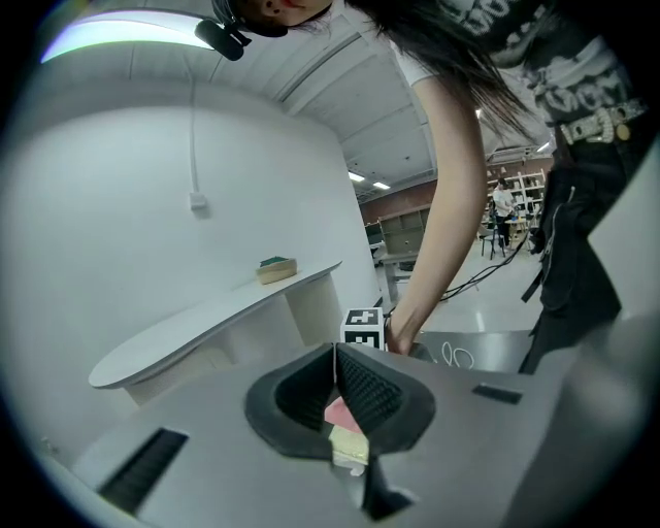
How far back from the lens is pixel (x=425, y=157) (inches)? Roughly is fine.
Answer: 128
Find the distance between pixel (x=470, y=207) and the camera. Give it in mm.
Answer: 159
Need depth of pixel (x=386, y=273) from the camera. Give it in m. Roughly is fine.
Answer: 2.31
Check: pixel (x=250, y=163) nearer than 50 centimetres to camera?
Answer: No.
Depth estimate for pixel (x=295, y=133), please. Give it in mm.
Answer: 1380
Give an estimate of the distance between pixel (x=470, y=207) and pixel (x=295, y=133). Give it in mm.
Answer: 1905
